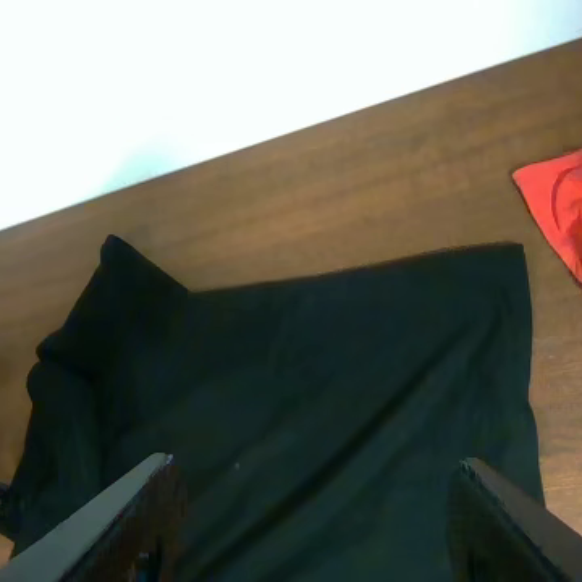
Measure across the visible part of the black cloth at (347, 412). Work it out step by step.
Actual size ≈ 51.9 cm
Edge pixels: (34, 407), (531, 415)
Size in the image = sqrt((531 - 34)^2 + (415 - 407)^2) = 497 px
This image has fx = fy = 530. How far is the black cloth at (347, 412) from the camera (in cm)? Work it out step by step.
Depth = focal length * actual size / size in the image = 530 * 51.9 / 497 = 55.3 cm
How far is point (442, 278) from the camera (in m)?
0.525
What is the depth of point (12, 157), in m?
0.635
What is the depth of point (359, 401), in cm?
50.4
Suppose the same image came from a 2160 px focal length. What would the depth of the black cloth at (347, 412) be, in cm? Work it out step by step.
Depth = focal length * actual size / size in the image = 2160 * 51.9 / 497 = 225.6 cm
